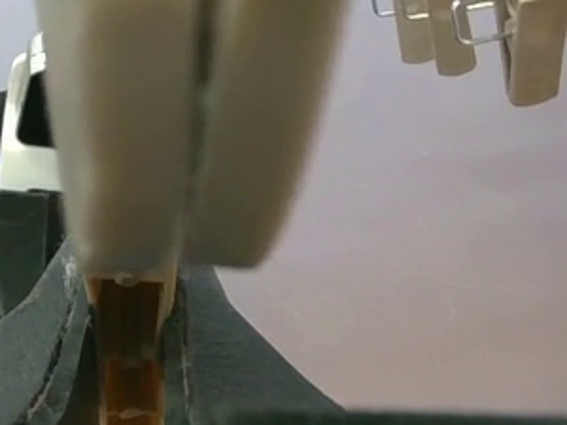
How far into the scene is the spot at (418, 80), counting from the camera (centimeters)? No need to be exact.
77cm.
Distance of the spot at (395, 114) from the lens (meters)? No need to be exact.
I'd estimate 0.78m.
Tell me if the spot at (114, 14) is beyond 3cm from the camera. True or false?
true
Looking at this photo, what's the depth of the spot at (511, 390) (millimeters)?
Close to 865mm.
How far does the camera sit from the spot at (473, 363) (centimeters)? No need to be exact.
I'd say 85cm.
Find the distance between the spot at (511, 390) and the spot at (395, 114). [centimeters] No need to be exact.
Looks like 31cm.
